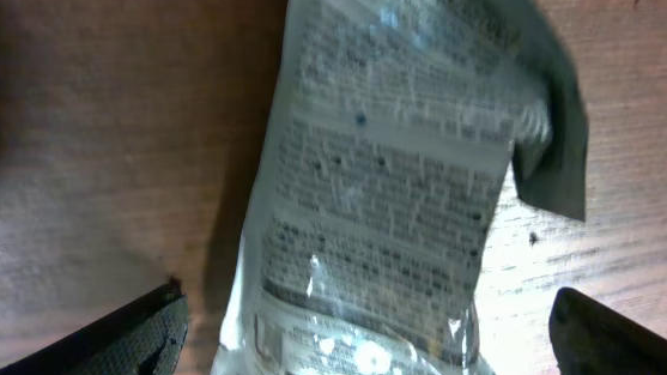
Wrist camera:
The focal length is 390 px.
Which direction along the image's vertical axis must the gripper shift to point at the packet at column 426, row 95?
up

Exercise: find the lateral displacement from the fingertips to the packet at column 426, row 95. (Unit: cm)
1.1 right

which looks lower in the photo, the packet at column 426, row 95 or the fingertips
the fingertips

